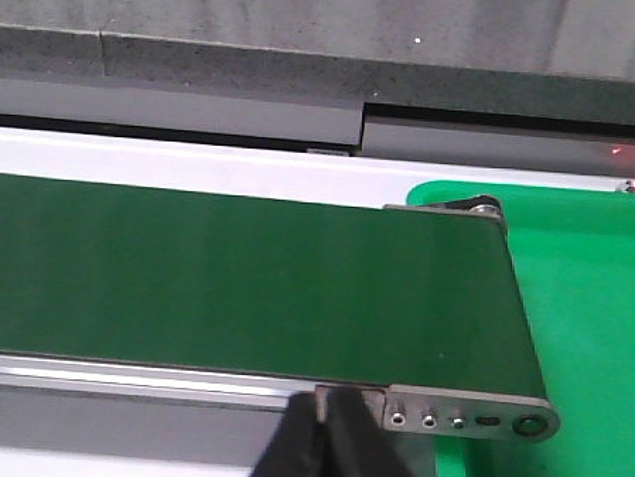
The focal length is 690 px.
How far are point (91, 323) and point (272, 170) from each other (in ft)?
0.954

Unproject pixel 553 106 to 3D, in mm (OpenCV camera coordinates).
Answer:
(199, -111, 590)

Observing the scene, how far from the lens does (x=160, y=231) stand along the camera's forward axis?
0.407 meters

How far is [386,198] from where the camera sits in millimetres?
583

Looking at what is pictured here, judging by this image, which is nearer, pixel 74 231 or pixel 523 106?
pixel 74 231

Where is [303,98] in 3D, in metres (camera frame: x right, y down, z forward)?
(-0.012, -0.120, 0.599)

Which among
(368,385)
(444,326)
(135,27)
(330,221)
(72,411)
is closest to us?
(368,385)

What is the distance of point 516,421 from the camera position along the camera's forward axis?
32.3cm

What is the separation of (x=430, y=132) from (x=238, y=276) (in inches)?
12.10

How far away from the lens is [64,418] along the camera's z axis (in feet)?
1.250

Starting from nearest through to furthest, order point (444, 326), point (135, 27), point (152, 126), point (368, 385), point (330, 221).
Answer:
point (368, 385) → point (444, 326) → point (330, 221) → point (135, 27) → point (152, 126)

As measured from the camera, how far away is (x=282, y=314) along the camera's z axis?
1.176 ft

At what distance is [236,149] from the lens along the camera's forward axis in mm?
631

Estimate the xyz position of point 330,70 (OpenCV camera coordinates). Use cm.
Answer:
(1.1, -13.9, 58.1)

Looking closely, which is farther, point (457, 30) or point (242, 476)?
point (457, 30)

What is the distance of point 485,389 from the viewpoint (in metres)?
0.325

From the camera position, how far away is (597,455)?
380mm

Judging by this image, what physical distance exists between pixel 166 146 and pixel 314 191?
0.146 m

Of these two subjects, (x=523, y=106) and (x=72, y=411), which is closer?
(x=72, y=411)

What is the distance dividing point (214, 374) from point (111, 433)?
0.091m

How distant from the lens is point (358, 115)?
61.3cm

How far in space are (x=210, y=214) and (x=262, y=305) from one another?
8.7 cm

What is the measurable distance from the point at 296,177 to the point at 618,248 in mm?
266
